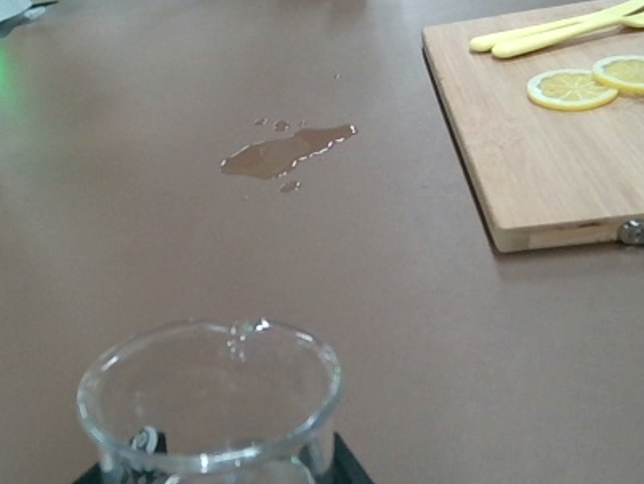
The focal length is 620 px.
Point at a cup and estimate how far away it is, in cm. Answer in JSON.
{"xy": [207, 415], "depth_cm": 19.1}
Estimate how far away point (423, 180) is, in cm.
40.0
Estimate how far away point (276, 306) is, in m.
0.327
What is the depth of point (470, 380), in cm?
26.5
